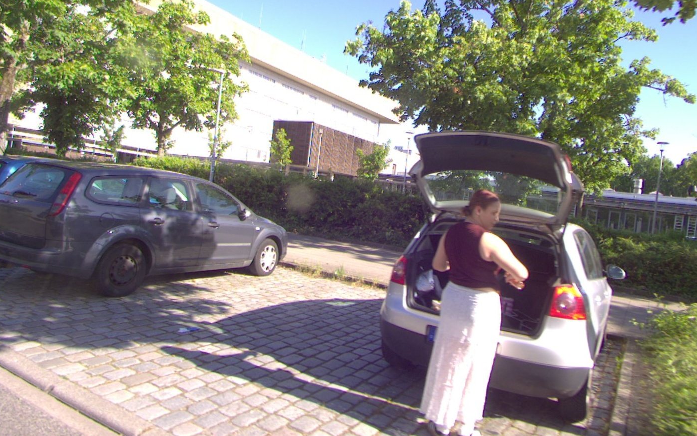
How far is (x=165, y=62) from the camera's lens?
19916 mm

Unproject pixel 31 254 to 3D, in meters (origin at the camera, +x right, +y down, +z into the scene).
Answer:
(-3.32, 0.37, 5.22)

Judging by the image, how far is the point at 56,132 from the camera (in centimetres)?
2479

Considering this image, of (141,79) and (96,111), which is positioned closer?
(141,79)

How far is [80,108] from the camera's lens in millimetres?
23909

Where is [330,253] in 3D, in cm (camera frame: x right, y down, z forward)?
(-40, 76, 1094)

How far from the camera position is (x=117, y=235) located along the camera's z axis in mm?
5692

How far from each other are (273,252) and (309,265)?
1178 mm

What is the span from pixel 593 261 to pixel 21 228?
5838 millimetres

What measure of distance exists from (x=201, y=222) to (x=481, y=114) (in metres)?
7.87

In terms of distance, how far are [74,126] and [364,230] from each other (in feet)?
60.9

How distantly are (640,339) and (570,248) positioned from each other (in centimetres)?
360

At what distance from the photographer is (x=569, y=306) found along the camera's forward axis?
11.4 feet

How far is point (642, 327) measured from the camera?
22.2ft

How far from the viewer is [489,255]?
315 centimetres

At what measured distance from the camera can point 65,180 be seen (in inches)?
216

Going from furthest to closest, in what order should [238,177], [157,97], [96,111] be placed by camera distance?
[96,111]
[157,97]
[238,177]

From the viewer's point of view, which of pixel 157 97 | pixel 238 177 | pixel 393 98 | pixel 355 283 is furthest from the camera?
pixel 157 97

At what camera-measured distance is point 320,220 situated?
570 inches

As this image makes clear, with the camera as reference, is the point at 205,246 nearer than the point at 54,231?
No

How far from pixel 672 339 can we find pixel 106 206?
21.0 ft

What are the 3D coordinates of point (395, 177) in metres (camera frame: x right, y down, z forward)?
(5.72, -4.78, 59.48)

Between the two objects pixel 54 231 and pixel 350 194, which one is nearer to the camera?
pixel 54 231
